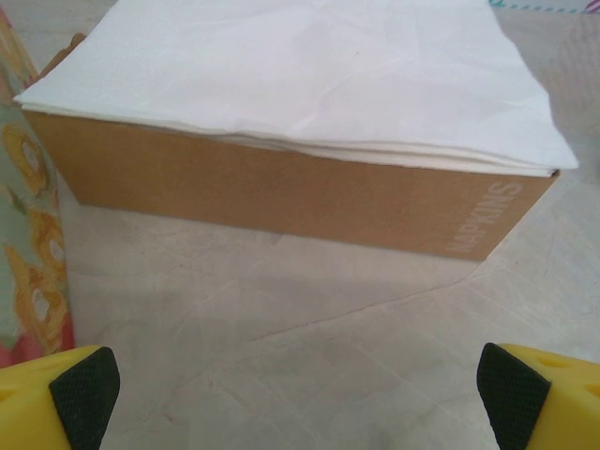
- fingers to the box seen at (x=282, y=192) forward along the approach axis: 77 millimetres
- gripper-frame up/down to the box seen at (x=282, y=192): 17 millimetres up
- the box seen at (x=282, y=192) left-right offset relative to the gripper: 6 millimetres to the left
